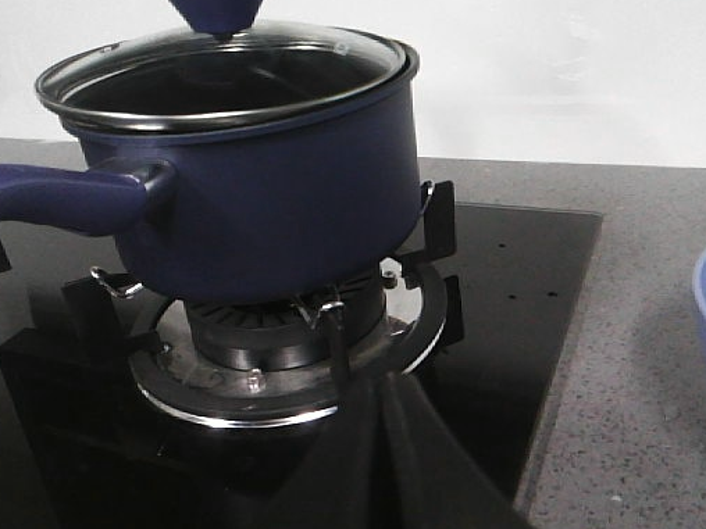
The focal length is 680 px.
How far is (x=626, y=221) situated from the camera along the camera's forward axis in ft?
1.511

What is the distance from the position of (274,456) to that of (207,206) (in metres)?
0.114

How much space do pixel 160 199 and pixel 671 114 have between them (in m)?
0.418

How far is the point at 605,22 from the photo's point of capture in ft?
1.660

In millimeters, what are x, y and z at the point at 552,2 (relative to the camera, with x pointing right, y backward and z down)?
(154, -514, -202)

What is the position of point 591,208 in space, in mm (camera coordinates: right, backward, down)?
(172, -484, -40)

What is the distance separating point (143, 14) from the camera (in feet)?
2.205

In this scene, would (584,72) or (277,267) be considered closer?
(277,267)

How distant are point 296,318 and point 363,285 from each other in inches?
1.61

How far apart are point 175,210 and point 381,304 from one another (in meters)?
0.134

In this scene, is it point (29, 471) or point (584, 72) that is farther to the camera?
point (584, 72)

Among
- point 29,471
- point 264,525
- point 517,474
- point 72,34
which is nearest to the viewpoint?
point 264,525

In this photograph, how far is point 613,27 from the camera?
0.505 m

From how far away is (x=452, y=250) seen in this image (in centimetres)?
41.8

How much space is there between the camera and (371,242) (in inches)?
12.12

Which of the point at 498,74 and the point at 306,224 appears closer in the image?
the point at 306,224

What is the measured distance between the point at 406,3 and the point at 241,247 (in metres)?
0.358

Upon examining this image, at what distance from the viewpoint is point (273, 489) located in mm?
289

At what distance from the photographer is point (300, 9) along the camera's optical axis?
60.2 cm

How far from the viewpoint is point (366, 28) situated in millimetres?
585

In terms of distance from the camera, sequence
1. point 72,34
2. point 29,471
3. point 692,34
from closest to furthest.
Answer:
1. point 29,471
2. point 692,34
3. point 72,34

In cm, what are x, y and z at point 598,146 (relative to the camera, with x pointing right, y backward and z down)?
(20.3, -55.3, -9.8)

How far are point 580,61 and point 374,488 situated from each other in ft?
1.668
